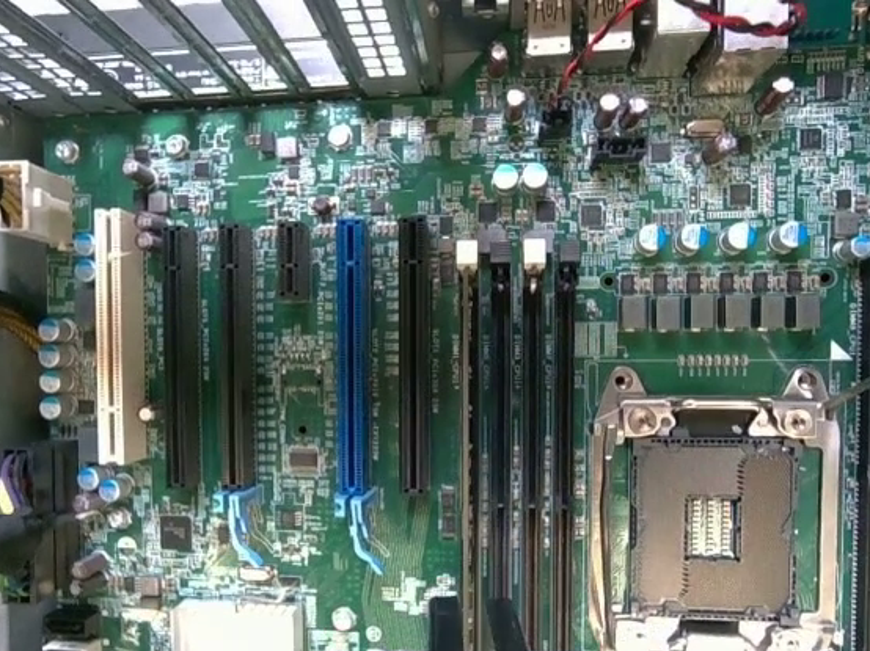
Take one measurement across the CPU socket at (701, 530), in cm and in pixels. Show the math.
Real size ≈ 7.7 cm
Edge pixels: (587, 530), (836, 532)
Size in the image = √((836 - 587)² + (532 - 530)²) = 249 px
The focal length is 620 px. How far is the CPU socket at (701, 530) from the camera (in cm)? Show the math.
Depth = focal length × real size / size in the image = 620 × 7.7 / 249 = 19.2 cm
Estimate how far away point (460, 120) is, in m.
0.205
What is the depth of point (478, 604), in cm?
20.6
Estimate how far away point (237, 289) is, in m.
0.208
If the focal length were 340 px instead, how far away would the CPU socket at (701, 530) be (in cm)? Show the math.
Depth = focal length × real size / size in the image = 340 × 7.7 / 249 = 10.5 cm
